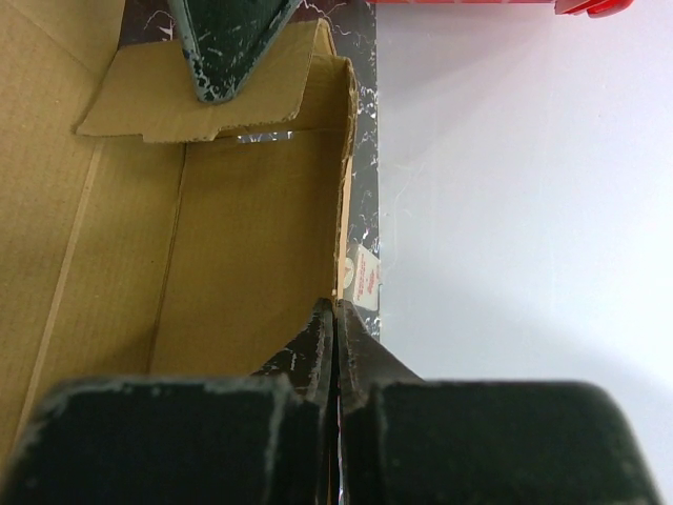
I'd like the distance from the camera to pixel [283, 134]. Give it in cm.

~19.2 cm

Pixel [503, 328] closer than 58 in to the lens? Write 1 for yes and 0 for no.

1

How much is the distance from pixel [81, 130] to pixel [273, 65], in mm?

~79 mm

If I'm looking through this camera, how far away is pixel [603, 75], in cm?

~50.7 cm

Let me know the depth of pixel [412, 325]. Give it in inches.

~28.1 in

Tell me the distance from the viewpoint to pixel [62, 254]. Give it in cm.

~15.2 cm

